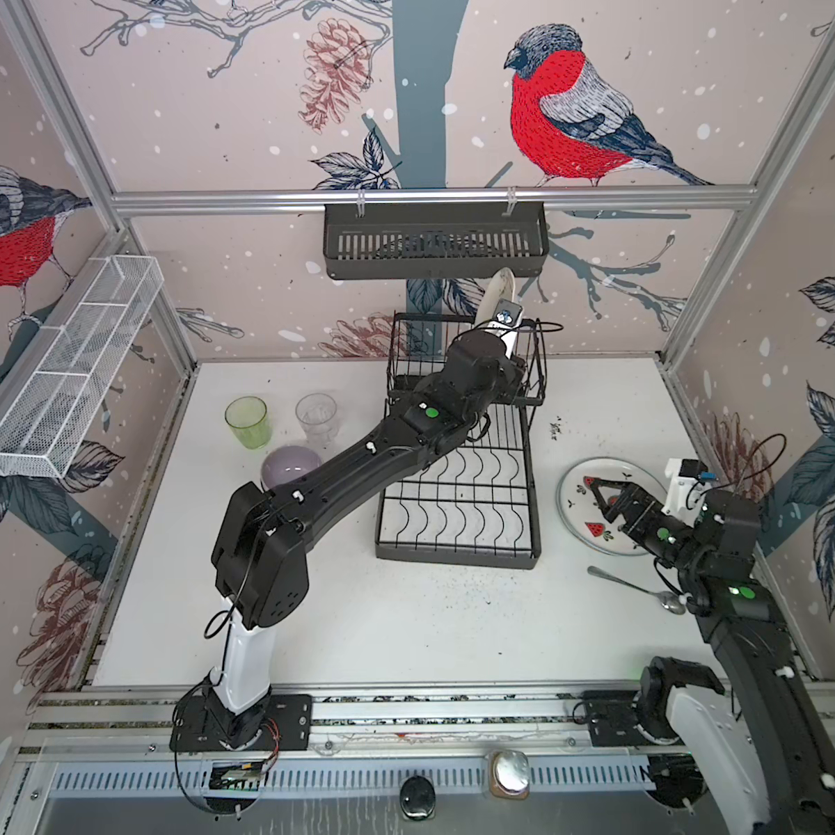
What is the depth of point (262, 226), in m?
1.020
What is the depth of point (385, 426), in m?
0.585
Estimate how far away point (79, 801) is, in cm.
70.4
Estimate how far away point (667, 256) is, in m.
1.067
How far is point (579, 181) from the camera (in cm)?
95.4
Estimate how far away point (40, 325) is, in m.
0.784
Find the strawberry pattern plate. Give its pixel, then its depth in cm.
(578, 505), 96.3 cm
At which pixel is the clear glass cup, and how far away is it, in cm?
(317, 412), 108.9 cm
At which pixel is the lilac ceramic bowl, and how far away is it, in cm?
(277, 470), 94.1 cm
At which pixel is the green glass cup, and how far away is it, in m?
(247, 415), 1.027 m
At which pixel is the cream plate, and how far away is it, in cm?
(502, 281), 87.0 cm
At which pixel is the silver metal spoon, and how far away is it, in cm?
(674, 603), 86.4 cm
